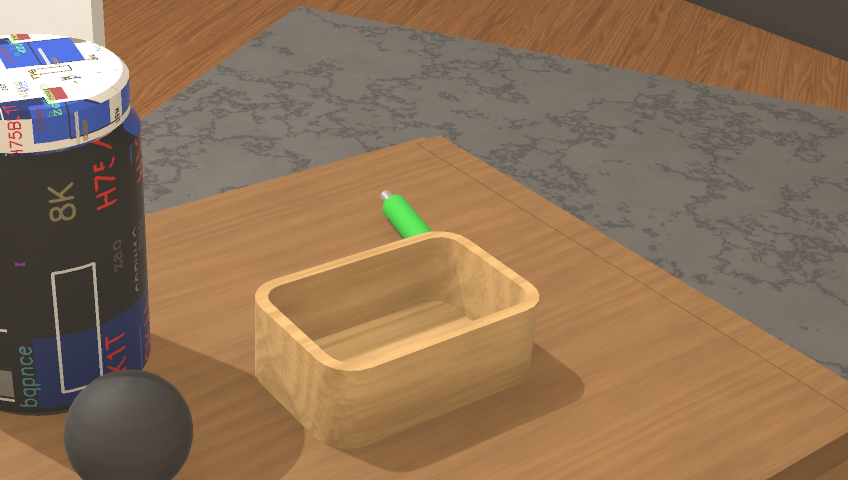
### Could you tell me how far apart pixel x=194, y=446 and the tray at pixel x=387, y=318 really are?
4.0 inches.

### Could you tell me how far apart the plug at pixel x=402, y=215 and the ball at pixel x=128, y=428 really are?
7.9 inches.

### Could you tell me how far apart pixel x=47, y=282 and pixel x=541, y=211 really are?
10.0 inches.

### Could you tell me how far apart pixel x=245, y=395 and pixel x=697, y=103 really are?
43.0 inches.

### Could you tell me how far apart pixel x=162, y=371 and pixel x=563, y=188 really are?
32.6 inches.

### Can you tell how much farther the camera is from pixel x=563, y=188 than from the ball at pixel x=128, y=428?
34.3 inches.

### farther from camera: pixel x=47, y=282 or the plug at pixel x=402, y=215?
The plug at pixel x=402, y=215.

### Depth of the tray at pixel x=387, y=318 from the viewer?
19.7 inches.

